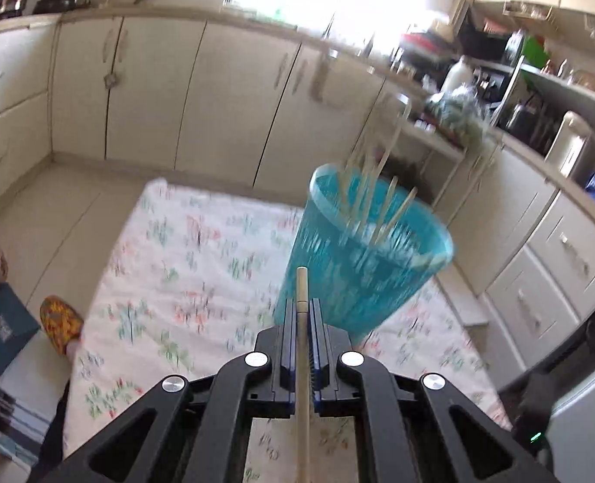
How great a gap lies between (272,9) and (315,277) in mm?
1585

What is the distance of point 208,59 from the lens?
0.789 meters

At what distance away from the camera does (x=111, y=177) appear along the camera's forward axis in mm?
991

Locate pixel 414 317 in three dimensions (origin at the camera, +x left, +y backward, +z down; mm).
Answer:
(-171, -353, 112)

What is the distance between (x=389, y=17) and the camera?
1.140m

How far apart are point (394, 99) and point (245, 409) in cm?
104.9

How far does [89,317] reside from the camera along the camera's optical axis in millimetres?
190

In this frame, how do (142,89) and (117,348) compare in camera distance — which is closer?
(117,348)

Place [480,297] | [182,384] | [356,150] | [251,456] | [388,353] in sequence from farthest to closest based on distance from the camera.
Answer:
[356,150], [480,297], [388,353], [251,456], [182,384]

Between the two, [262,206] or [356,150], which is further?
[356,150]

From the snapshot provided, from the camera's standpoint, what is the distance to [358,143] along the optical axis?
109.2 cm

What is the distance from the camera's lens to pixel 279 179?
1173 millimetres

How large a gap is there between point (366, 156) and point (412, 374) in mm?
953

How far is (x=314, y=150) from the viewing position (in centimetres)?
109.6

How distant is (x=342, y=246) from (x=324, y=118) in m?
0.975

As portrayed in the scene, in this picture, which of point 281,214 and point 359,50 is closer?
point 281,214

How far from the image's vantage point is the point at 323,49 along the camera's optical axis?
0.818m

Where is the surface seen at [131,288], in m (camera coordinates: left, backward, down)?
(0.171, -0.235, 0.049)

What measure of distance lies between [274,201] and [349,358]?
3.910 ft

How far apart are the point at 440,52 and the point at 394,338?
1.475m

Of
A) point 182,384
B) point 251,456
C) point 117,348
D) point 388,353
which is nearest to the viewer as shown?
point 182,384

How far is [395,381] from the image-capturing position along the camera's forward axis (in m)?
0.069

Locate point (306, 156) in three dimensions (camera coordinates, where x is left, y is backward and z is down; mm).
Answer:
(-39, -1112, -368)
